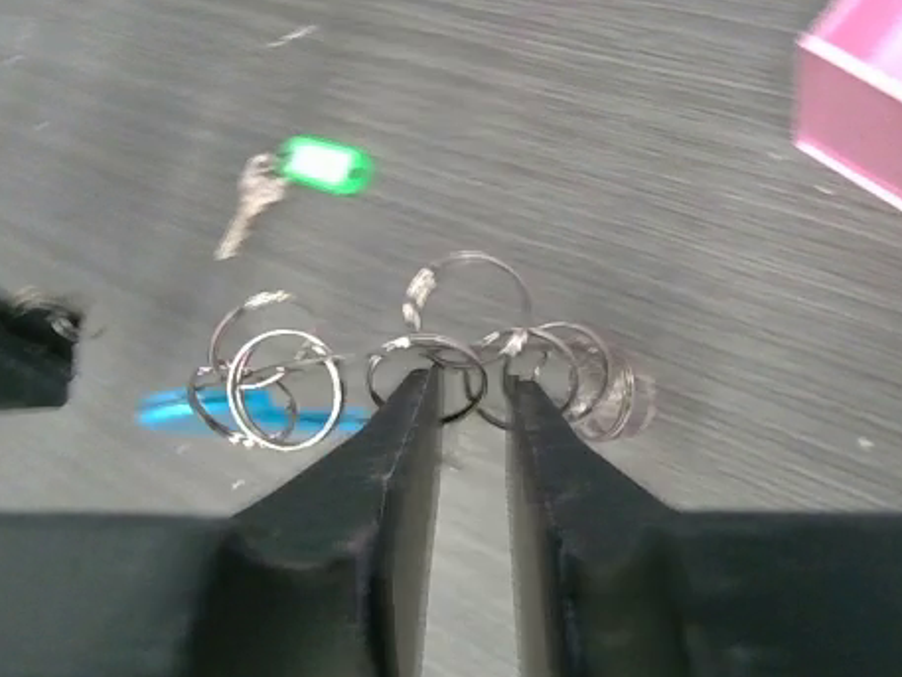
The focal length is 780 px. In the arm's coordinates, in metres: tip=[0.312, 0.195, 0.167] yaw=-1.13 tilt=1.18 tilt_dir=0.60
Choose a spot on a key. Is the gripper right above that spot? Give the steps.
Key: at (265, 186)
Going straight down, the gripper lands at: (621, 456)
Offset right in the image ~ -0.159 m
Offset up in the image ~ 0.127 m
Image right, in the arm's axes = (cos(yaw), sin(yaw)) = (cos(-1.13), sin(-1.13)) = (0.427, -0.904)
Image up, in the arm's axes = (-sin(yaw), cos(yaw)) = (0.904, 0.427)
Move = offset right * image right + offset up * image up = -0.159 * (0.427, -0.904) + 0.127 * (0.904, 0.427) = (0.047, 0.198) m
Goal = tip + move = (0.312, 0.195) + (0.047, 0.198) = (0.359, 0.393) m
Length of the move = sqrt(0.047**2 + 0.198**2) = 0.204 m
Lined up (within 0.02 m)? 0.204 >= 0.02, so no
